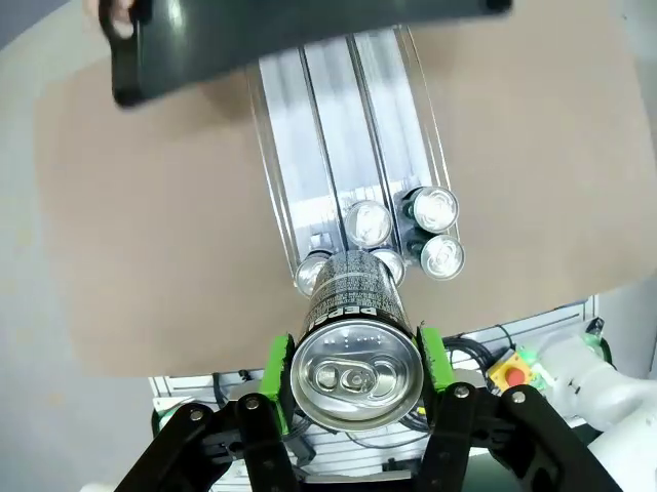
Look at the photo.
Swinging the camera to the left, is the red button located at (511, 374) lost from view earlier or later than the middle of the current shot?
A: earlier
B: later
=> A
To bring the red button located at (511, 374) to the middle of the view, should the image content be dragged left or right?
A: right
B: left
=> B
